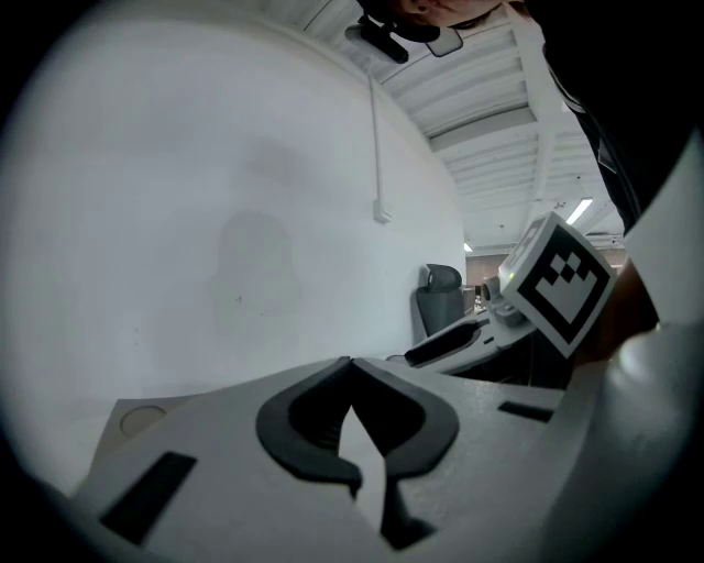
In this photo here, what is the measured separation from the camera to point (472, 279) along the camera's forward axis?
20.158ft

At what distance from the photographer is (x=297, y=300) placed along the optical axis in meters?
0.45

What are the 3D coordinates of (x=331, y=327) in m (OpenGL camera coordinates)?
(-0.067, -0.156, -0.528)

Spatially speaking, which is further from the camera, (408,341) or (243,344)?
(408,341)

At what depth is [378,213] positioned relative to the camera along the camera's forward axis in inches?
26.48

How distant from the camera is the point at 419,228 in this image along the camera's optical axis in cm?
102.6

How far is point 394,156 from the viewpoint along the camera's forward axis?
2.842ft

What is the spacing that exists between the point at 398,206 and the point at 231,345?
3.089 ft

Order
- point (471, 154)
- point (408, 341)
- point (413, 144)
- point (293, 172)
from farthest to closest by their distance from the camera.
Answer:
point (471, 154)
point (413, 144)
point (408, 341)
point (293, 172)

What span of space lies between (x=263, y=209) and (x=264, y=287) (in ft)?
0.68

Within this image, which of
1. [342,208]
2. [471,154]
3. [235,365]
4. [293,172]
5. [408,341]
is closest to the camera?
[235,365]

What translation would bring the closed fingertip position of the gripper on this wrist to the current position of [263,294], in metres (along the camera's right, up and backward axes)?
(-0.232, 0.016, -0.280)

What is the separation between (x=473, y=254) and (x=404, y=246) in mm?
7177

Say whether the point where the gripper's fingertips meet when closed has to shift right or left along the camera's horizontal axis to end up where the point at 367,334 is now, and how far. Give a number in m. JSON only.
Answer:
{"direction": "right", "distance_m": 0.056}

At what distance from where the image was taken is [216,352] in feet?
0.99

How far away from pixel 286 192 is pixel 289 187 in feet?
0.08

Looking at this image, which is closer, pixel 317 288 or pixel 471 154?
pixel 317 288

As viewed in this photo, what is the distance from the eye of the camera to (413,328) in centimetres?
91.9

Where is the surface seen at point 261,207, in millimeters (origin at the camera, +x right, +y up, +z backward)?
(-239, 191, -386)

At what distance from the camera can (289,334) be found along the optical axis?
43.1cm

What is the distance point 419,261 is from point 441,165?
173.7 centimetres

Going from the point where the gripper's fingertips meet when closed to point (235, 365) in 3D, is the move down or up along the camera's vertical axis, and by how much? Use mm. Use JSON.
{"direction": "down", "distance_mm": 156}

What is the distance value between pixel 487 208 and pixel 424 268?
3.55 m

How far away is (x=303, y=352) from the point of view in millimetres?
452

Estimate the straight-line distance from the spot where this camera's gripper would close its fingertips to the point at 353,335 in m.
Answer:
0.51

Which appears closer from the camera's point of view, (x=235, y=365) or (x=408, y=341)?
(x=235, y=365)

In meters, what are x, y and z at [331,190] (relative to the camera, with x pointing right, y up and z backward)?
(-0.072, 0.315, -0.543)
